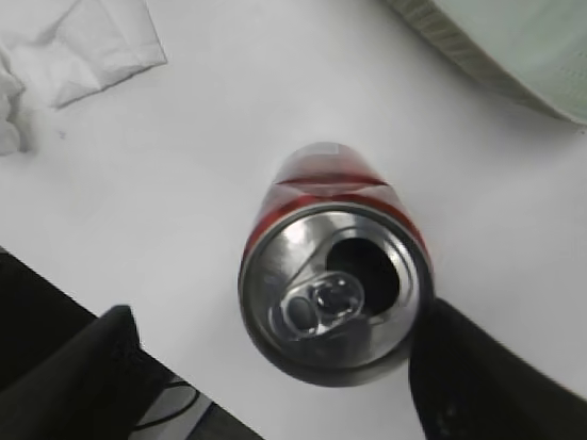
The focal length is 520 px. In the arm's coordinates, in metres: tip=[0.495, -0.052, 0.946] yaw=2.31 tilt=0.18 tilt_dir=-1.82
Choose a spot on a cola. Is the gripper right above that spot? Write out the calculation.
Cola: pixel (335, 287)
Spot straight below the gripper: (283, 314)
Offset right in the image ≈ 0.013 m
Offset up in the image ≈ 0.008 m
Image right, in the arm's axes = (cos(yaw), sin(yaw)) = (cos(2.31), sin(2.31)) = (-0.674, 0.739)
Image up, in the arm's axes = (-sin(yaw), cos(yaw)) = (-0.739, -0.674)
Move = offset right × image right + offset up × image up = 0.013 × (-0.674, 0.739) + 0.008 × (-0.739, -0.674) = (-0.015, 0.004) m
Target = tip + move = (0.495, -0.052) + (-0.015, 0.004) = (0.480, -0.048) m
Length of the move = √((-0.015)² + 0.004²) = 0.016 m
Lined up (within 0.02 m)? 0.016 < 0.02, so yes
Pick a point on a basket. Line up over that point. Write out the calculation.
Basket: pixel (538, 43)
Spot straight below the gripper: (283, 314)
Offset right in the image ≈ 0.110 m
Offset up in the image ≈ 0.077 m
Image right, in the arm's axes = (cos(yaw), sin(yaw)) = (cos(2.31), sin(2.31)) = (-0.674, 0.739)
Image up, in the arm's axes = (-sin(yaw), cos(yaw)) = (-0.739, -0.674)
Move = offset right × image right + offset up × image up = 0.110 × (-0.674, 0.739) + 0.077 × (-0.739, -0.674) = (-0.131, 0.029) m
Target = tip + move = (0.495, -0.052) + (-0.131, 0.029) = (0.364, -0.023) m
Length of the move = √((-0.131)² + 0.029²) = 0.134 m
Lined up already (within 0.02 m)? 0.134 ≥ 0.02, so no
